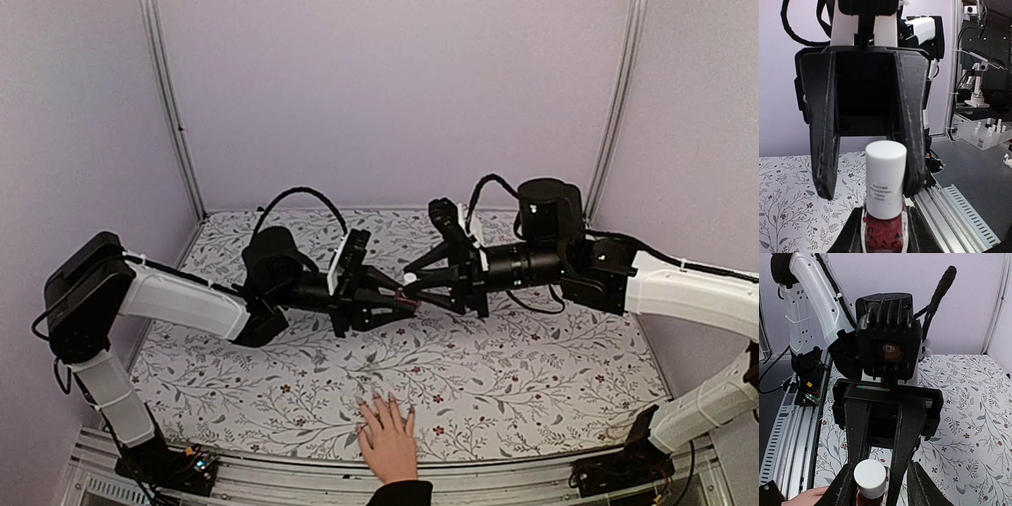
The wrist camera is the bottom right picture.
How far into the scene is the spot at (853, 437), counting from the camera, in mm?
123
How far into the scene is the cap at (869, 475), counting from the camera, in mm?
74
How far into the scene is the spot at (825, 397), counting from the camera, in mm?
523
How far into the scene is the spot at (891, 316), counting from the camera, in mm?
88
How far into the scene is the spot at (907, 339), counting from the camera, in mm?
91
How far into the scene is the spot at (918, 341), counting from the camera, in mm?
92
